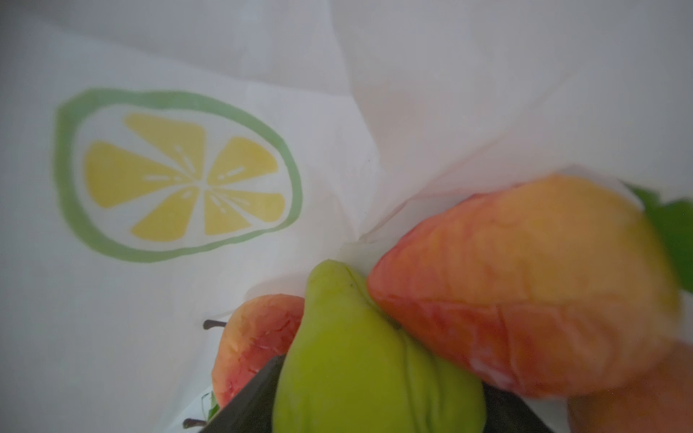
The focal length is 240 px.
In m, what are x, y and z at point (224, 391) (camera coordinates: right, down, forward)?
(-0.060, 0.071, 0.107)

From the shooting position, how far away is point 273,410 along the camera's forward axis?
0.071 metres

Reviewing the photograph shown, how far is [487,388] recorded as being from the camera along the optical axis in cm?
7.1

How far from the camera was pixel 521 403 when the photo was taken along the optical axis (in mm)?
66

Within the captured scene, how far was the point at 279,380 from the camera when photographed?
74 millimetres

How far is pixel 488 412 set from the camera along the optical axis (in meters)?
0.069

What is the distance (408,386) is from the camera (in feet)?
0.227

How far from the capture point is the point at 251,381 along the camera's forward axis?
0.075 m

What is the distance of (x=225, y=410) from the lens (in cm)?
6.5

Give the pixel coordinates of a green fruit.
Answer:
(367,356)
